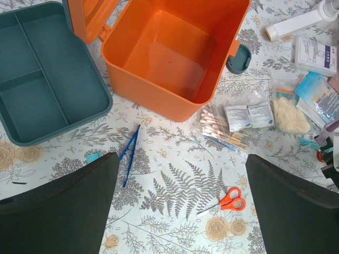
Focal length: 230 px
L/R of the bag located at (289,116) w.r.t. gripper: right
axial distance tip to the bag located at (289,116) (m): 0.24
